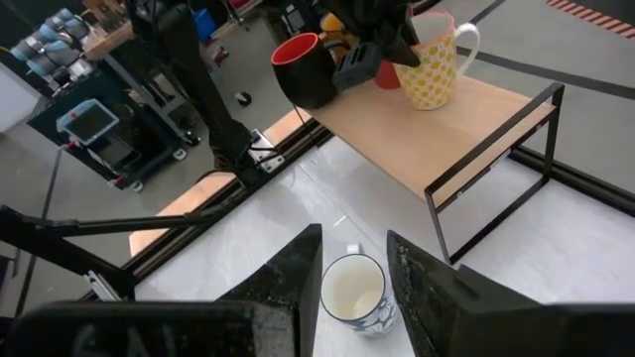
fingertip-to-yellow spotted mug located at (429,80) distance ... 14.8 inches
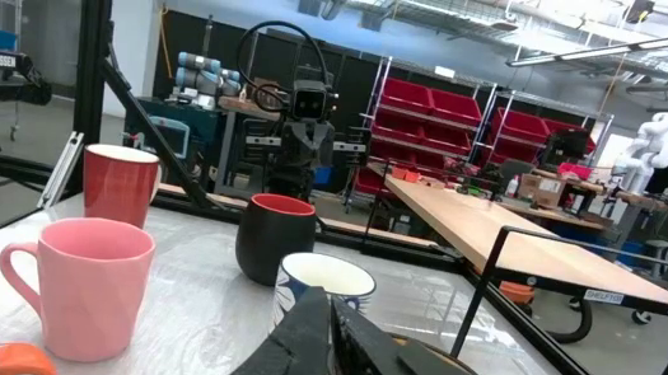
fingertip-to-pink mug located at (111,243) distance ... 12.4 inches
